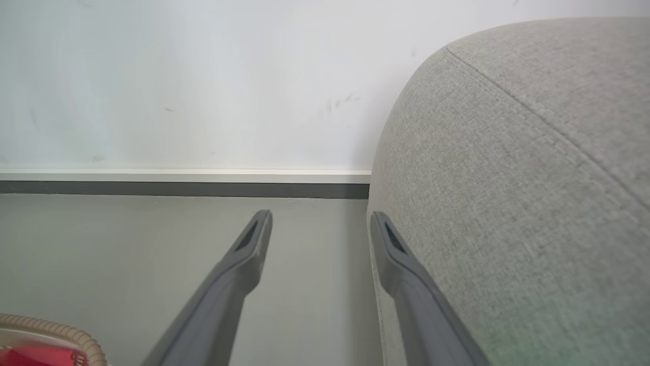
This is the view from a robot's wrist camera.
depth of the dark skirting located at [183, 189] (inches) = 21
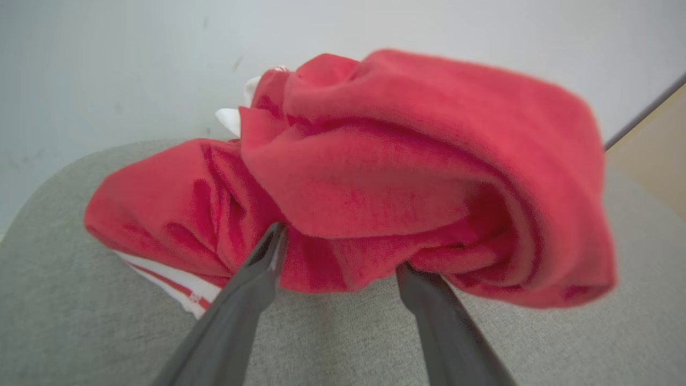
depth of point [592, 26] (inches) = 15
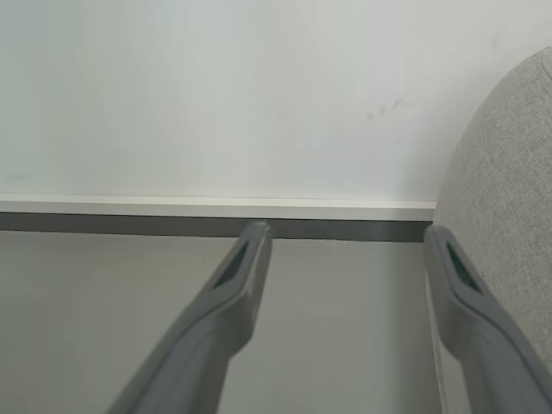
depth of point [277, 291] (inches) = 20
